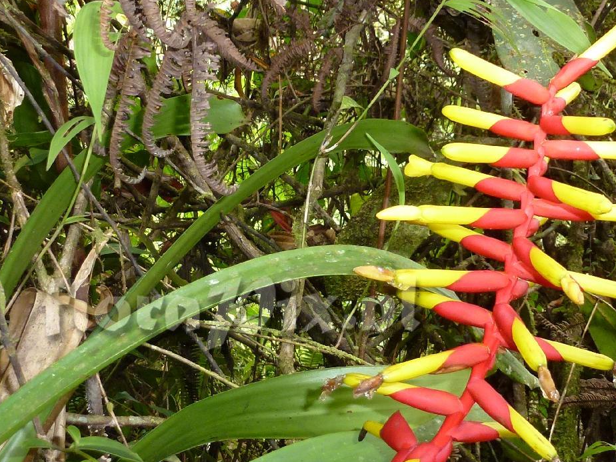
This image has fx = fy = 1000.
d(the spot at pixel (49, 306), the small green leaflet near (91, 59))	30.5 cm
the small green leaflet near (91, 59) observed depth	60.9 cm
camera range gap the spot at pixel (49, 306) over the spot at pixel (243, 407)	14.3 cm
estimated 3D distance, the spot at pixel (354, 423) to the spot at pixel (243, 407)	8.1 cm
